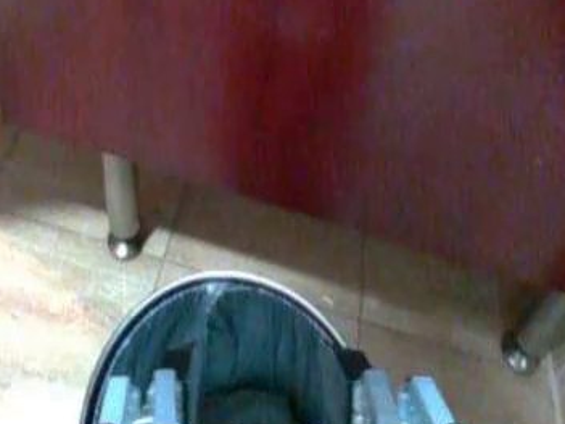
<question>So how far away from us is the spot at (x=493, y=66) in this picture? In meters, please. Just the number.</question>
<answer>0.475</answer>
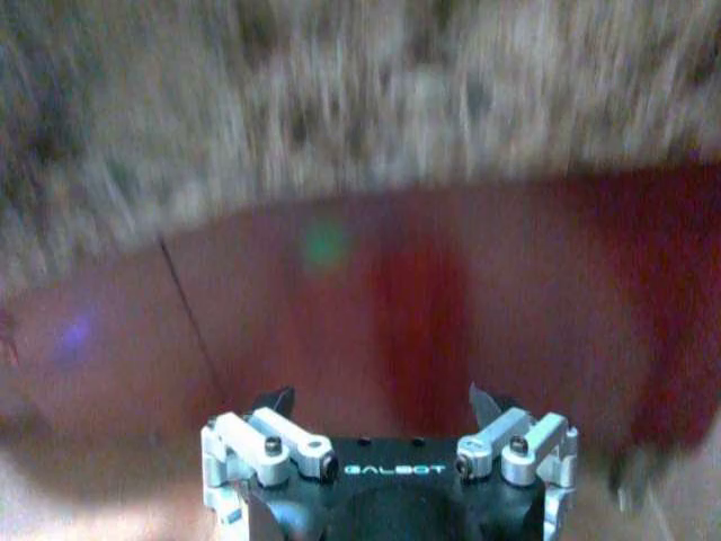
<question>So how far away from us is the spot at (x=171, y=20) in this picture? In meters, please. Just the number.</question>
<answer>0.312</answer>
